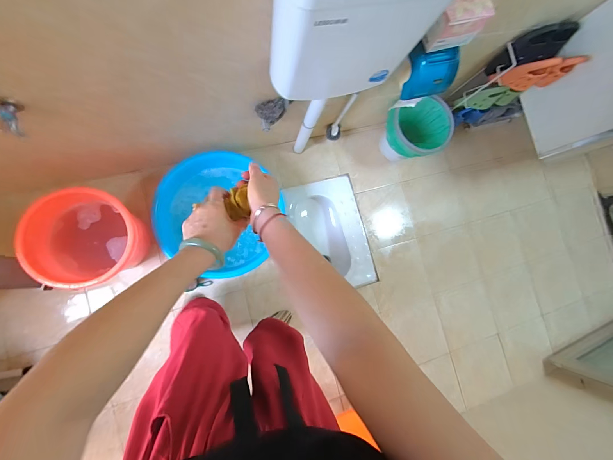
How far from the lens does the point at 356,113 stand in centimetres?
126.3

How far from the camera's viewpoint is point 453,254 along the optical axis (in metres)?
1.47

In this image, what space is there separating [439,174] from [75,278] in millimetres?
1595

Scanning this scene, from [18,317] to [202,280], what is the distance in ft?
2.16

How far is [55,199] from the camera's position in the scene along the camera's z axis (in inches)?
35.79

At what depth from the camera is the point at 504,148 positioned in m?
1.57

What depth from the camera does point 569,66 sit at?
0.97 m

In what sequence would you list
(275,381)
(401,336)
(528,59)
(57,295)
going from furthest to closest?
(401,336) > (57,295) > (528,59) > (275,381)

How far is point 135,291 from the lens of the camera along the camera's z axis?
1.016 ft

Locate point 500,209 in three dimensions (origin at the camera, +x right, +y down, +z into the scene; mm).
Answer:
(1066, -115, 1540)

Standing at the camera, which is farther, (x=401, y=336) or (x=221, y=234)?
(x=401, y=336)

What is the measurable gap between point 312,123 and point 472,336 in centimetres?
131.9

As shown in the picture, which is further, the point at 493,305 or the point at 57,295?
the point at 493,305

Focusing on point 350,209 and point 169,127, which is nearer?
point 169,127

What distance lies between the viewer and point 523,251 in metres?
1.54

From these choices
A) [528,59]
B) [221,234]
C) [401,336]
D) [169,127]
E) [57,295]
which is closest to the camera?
[221,234]

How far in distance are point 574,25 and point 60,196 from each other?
70.45 inches

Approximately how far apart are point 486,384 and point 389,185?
1.11 m

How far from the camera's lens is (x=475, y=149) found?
161.6 cm

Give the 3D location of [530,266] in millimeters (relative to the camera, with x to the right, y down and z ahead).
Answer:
(1225, 201, 1532)

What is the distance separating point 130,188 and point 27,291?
532mm

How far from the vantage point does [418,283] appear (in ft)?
4.69

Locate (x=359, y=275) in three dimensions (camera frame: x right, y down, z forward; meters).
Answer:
(0.259, 0.224, 1.382)
